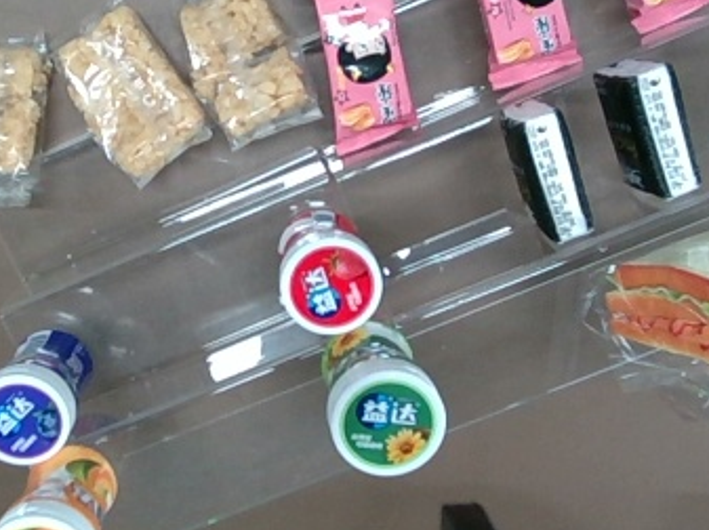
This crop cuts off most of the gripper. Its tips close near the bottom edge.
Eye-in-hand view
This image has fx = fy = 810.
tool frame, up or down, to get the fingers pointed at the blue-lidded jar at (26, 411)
down
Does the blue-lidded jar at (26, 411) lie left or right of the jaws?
left
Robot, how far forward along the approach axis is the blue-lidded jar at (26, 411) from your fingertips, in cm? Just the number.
28.4
